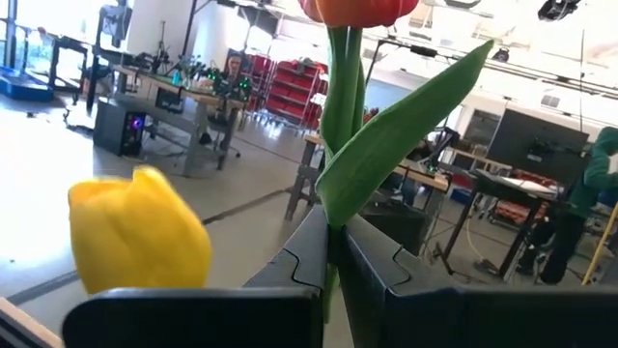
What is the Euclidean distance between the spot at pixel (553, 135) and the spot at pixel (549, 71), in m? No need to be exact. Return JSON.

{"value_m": 2.76}

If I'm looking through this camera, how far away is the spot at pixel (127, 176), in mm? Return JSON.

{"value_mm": 2763}

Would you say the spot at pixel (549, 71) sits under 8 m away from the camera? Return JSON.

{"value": true}

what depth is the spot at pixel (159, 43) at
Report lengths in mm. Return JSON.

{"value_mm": 3768}

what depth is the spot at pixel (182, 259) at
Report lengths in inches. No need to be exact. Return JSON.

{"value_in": 3}

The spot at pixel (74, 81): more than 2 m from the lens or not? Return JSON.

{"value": true}

